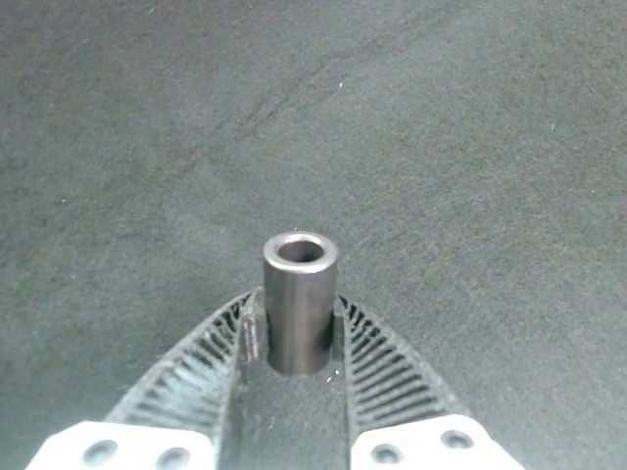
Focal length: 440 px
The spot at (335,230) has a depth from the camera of 18 cm.
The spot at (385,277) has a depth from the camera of 17 cm.
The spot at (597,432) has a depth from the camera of 15 cm.
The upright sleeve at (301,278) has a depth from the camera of 11 cm.
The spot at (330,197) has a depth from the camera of 19 cm.
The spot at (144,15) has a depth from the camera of 22 cm.
